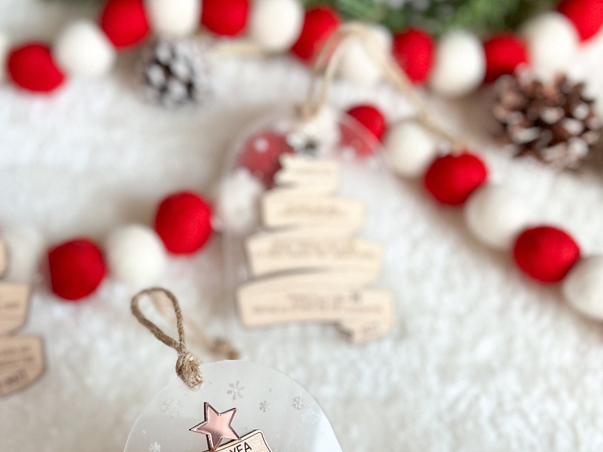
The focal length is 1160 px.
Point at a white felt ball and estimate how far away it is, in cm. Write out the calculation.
Position in the image: (238, 202)
Endpoints: (233, 232), (243, 168)
Span in pixels = sqrt((243 - 233)^2 + (232 - 168)^2) = 65 px
Real span: about 2.5 cm
Distance = focal length * real span / span in pixels = 1160 * 2.5 / 65 = 44.6 cm
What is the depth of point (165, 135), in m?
0.497
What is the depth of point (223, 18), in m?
0.494
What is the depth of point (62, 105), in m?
0.506
